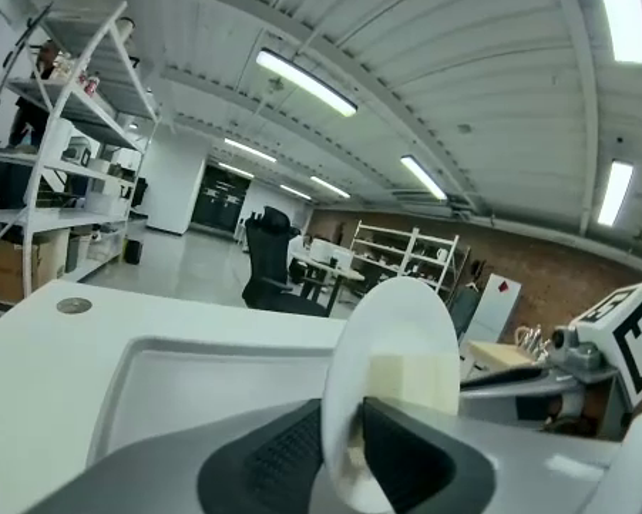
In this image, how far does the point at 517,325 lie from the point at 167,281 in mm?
4152

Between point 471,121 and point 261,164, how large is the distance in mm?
3882

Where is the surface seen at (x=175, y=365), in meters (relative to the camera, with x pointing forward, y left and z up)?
(0.158, 0.131, -0.089)

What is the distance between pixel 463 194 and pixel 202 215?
16.069 ft

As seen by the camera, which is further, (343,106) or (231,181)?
(231,181)

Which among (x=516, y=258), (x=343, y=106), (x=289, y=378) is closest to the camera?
(x=289, y=378)

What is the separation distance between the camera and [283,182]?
4416mm

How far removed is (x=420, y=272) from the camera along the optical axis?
329.4 cm

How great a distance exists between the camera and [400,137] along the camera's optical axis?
7.316 feet

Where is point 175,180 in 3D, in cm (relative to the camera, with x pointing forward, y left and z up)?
(409.8, 299.8, 166.9)

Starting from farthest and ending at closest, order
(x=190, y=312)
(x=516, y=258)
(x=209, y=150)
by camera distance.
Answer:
(x=209, y=150) → (x=516, y=258) → (x=190, y=312)

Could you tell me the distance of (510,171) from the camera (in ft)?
5.982

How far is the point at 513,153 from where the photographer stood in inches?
61.86

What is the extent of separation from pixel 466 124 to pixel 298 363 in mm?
2384

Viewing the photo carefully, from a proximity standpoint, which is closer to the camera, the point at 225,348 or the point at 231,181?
the point at 225,348

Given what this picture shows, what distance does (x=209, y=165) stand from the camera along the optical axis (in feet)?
14.392

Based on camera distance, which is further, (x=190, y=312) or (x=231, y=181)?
(x=231, y=181)

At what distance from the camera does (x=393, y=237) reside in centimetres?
392.5

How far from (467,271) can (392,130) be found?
7.552 ft

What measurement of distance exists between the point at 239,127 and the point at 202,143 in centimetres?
120.2

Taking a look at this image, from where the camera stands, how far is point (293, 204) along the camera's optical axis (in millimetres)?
4575

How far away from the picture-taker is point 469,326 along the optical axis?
236.7 centimetres

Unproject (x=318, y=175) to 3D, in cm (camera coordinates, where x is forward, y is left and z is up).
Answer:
(432.3, 7.3, 163.6)
